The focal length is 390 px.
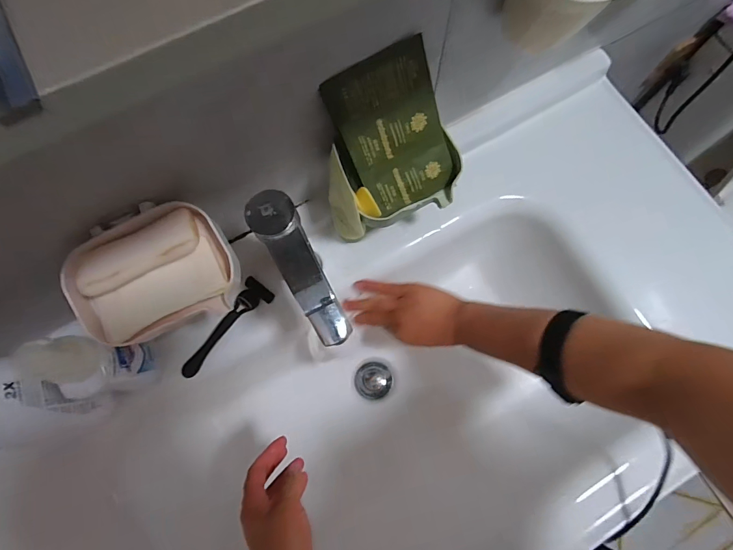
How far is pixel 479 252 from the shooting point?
60.1cm

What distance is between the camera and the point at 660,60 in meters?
0.716

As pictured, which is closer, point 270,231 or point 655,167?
point 270,231

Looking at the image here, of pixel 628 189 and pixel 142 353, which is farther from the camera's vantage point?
pixel 628 189

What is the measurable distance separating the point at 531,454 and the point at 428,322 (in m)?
0.256

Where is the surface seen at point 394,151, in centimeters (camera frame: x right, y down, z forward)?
(2.9, -12.6, 39.3)

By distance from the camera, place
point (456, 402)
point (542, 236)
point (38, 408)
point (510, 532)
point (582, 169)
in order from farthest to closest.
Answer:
point (582, 169), point (456, 402), point (542, 236), point (510, 532), point (38, 408)

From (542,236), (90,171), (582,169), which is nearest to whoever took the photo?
(90,171)

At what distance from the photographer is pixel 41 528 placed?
18.13 inches

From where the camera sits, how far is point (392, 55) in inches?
13.43

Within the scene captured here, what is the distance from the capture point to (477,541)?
1.347 feet

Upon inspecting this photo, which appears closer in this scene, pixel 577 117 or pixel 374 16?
pixel 374 16

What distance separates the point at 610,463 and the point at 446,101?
1.495ft

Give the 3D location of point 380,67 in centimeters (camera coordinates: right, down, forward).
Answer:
(1.2, -18.3, 34.3)

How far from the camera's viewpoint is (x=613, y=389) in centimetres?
30.4

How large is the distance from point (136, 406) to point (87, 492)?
13.1cm

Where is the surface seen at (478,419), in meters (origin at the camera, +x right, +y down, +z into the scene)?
(0.166, 0.214, 0.568)

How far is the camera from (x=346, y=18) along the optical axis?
32.6cm

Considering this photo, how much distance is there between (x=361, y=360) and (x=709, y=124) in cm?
83.9

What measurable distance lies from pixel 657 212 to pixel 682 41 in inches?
14.85

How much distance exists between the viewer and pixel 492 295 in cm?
60.5

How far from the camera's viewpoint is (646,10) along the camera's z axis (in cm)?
51.4

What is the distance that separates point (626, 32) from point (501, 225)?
12.71 inches
